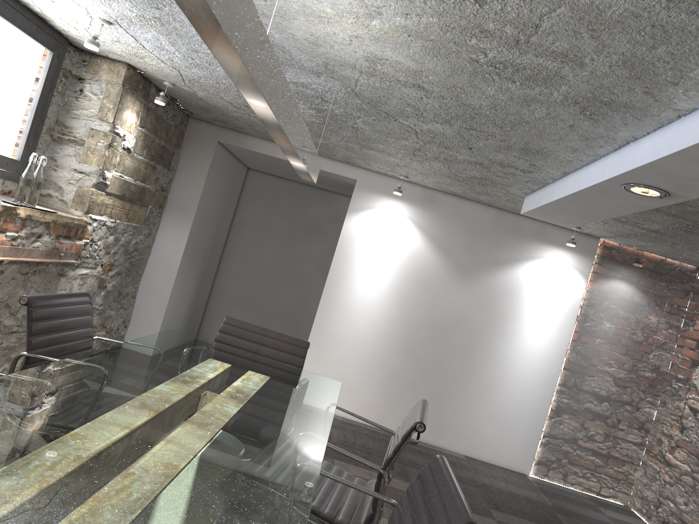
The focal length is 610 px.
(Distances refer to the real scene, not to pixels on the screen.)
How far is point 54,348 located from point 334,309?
3174 millimetres

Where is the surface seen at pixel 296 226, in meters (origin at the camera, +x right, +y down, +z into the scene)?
(-0.59, -0.40, 6.73)

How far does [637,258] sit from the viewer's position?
439 centimetres

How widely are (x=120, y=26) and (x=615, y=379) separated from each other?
3.81 meters

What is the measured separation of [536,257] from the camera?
208 inches

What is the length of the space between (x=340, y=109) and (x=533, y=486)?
3427 mm

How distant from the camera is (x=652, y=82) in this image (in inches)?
79.3

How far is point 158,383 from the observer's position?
204 centimetres

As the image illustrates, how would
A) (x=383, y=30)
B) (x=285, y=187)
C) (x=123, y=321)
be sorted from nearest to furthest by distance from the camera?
(x=383, y=30) < (x=123, y=321) < (x=285, y=187)

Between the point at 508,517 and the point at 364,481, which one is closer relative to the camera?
the point at 364,481

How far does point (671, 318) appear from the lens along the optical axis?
367cm

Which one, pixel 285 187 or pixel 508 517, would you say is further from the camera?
pixel 285 187

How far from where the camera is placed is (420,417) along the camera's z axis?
213 centimetres

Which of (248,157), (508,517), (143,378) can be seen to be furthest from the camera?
(248,157)

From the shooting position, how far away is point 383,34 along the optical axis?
229 cm

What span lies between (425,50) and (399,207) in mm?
3026

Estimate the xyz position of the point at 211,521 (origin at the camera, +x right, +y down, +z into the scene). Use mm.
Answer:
(-273, 513, 1195)

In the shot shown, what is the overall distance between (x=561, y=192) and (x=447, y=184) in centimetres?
148

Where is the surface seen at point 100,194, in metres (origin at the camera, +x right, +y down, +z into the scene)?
(-1.71, -0.46, 4.15)

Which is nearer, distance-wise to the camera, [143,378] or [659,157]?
[143,378]

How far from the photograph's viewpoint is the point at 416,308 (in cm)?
531

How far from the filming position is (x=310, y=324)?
670cm

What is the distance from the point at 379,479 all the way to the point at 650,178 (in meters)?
1.71
